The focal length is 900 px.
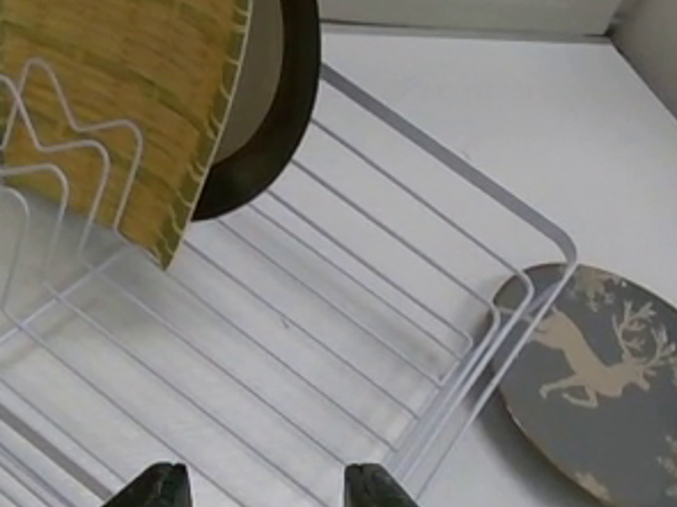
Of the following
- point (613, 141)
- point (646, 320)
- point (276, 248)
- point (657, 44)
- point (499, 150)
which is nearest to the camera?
point (276, 248)

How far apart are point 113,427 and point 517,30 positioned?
2.288ft

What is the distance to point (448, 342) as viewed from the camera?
23.45 inches

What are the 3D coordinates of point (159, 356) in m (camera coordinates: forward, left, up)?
(0.504, 0.102, -0.059)

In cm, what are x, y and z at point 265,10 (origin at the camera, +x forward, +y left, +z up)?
(45.2, 3.6, 11.6)

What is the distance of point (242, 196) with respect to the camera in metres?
0.508

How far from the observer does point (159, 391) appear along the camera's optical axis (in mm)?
487

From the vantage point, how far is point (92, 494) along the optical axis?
419 mm

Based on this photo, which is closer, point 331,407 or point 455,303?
point 331,407

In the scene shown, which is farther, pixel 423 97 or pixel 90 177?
pixel 423 97

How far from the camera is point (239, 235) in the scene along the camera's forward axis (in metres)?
0.596

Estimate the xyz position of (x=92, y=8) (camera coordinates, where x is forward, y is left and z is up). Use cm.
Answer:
(48.9, 13.0, 12.8)

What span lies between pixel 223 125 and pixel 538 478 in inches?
11.12

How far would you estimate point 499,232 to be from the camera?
698 millimetres

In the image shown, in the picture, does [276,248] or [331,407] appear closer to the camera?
[331,407]

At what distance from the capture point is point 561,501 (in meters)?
0.535

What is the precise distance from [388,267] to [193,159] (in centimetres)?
19.1

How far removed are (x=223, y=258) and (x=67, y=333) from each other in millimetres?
121

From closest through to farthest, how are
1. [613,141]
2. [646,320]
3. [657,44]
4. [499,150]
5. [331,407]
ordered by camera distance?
1. [331,407]
2. [646,320]
3. [499,150]
4. [613,141]
5. [657,44]

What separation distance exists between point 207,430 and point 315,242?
7.06 inches

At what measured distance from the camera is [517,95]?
33.78 inches

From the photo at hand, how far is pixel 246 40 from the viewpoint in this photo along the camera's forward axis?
0.446 metres

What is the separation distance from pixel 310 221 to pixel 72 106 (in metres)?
0.183
